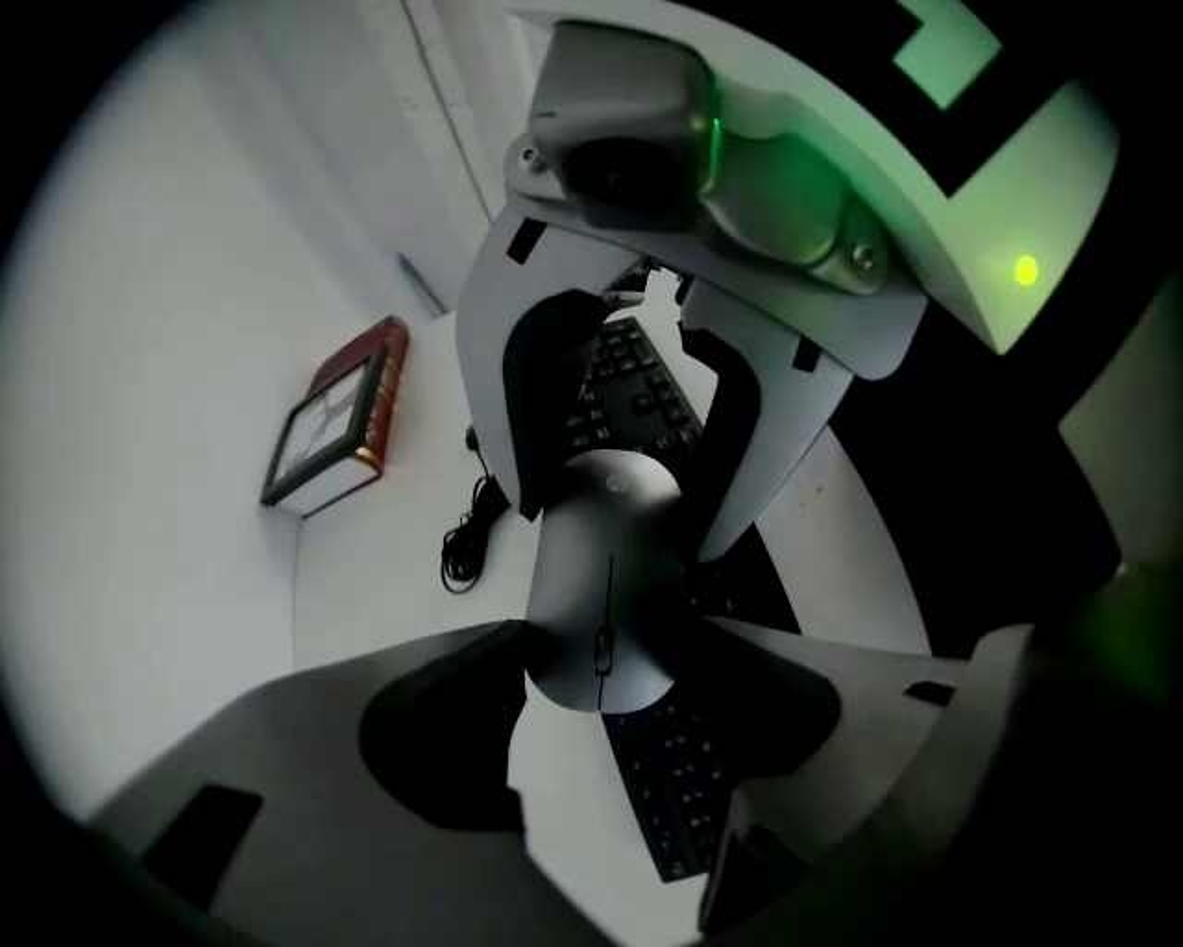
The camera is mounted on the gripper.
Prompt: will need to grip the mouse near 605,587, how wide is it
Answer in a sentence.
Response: The real width of the mouse near 605,587 is roughly 4.5cm.

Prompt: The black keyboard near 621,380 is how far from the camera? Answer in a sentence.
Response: Seen from the camera, the black keyboard near 621,380 lies at a depth of 23.2cm.

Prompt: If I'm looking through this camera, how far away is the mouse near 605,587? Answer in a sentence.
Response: The camera is separated from the mouse near 605,587 by 7.4cm.

